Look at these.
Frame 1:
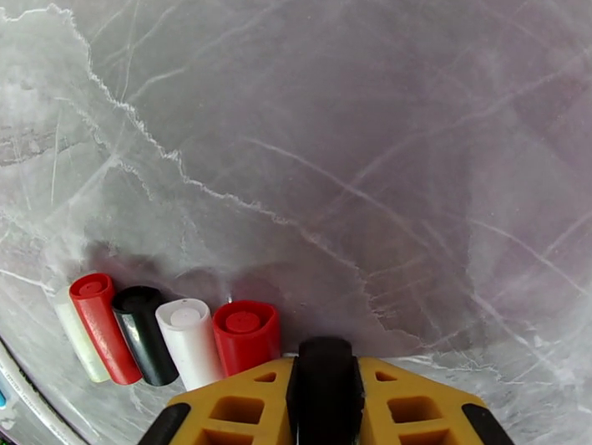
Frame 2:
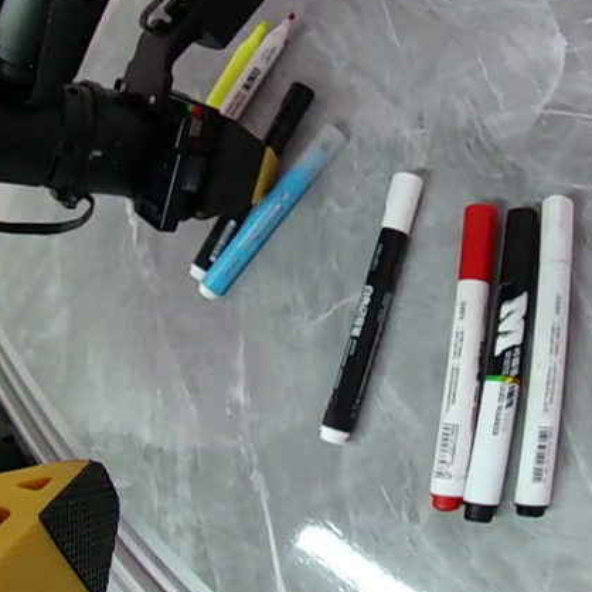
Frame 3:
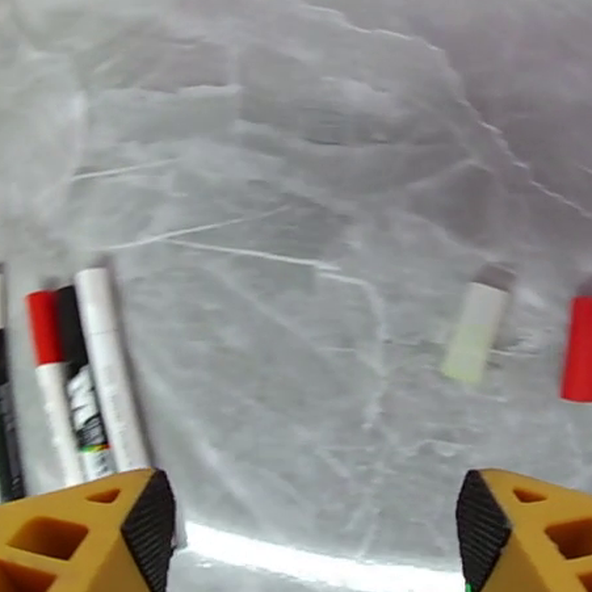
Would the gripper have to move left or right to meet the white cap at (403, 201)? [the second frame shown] Right
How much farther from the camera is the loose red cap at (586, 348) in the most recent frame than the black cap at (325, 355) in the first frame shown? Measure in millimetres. 101 mm
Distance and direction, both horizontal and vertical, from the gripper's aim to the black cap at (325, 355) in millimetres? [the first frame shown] 2 mm to the left; 11 mm up
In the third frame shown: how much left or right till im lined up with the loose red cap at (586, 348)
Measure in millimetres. 99 mm to the right
